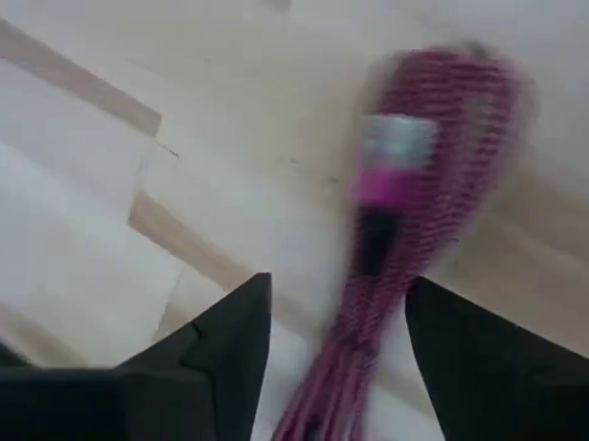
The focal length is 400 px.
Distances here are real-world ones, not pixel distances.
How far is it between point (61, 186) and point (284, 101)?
0.341 feet

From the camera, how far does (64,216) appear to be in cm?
16.9

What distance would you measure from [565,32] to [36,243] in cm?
20.8

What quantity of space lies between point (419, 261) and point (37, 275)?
0.573 ft

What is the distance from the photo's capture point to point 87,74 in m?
0.14

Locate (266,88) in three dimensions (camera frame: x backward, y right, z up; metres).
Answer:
(-0.119, -0.008, 0.039)

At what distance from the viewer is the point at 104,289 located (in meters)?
0.17

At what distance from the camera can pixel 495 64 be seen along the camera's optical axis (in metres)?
0.10

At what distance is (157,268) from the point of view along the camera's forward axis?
0.16 meters

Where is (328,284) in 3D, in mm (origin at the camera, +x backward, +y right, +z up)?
(-134, 11, -22)

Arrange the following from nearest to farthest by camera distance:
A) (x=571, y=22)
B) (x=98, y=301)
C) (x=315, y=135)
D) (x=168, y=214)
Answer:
(x=571, y=22) < (x=315, y=135) < (x=168, y=214) < (x=98, y=301)

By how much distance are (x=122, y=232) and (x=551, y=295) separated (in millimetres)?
150

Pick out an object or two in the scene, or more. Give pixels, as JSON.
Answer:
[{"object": "bundled magenta USB cable", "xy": [401, 265]}]

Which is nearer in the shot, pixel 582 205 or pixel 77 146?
pixel 582 205

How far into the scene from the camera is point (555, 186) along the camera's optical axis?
100 mm

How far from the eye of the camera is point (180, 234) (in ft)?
0.49

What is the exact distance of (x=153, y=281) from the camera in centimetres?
16.3

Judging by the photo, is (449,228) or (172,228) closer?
(449,228)
